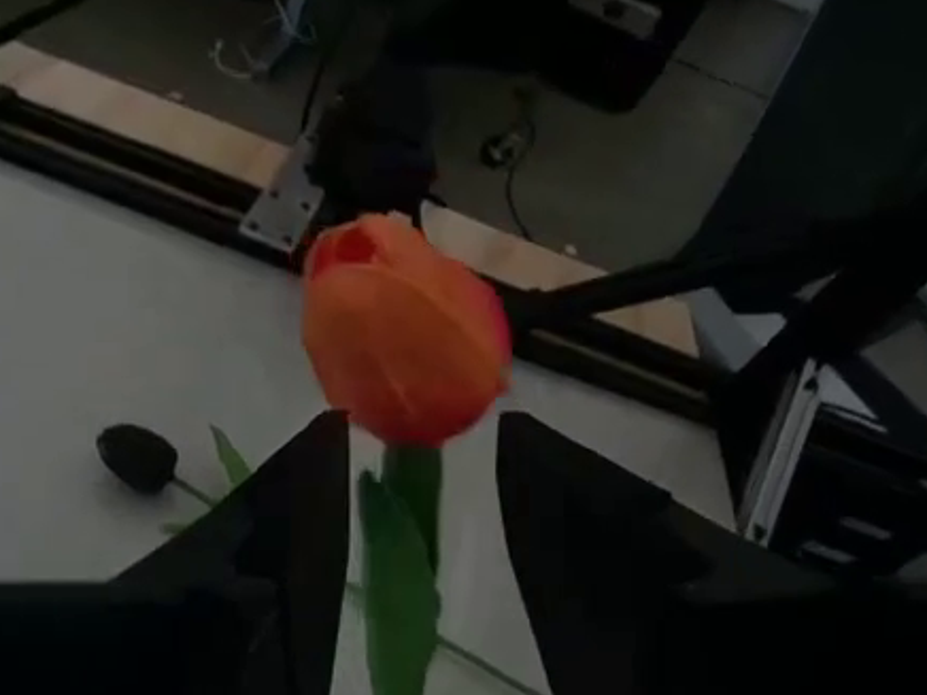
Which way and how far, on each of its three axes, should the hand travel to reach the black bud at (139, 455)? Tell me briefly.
It's 13.6 cm left, 14.2 cm down and 23.9 cm forward.
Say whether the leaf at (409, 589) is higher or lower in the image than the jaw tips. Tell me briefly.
The leaf at (409, 589) is lower in the image.
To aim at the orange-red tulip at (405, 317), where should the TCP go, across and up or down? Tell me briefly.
It needs 0.4 cm left and 2.2 cm up.
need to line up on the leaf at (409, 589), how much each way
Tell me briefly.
Correction is 0.2 cm left and 3.1 cm down.
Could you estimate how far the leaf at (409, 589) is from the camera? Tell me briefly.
Looks like 12.3 cm.
